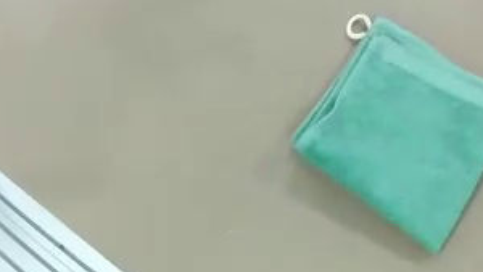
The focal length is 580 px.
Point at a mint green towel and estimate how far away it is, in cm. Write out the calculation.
Location: (408, 129)
Edges: (330, 87), (480, 178)
Apparent size = √((480 − 330)² + (178 − 87)²) = 175 px
Actual size ≈ 17.1 cm
Distance = focal length × actual size / apparent size = 580 × 17.1 / 175 = 56.7 cm
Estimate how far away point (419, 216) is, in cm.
53.5
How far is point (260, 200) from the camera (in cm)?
56.9
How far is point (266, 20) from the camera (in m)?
0.608
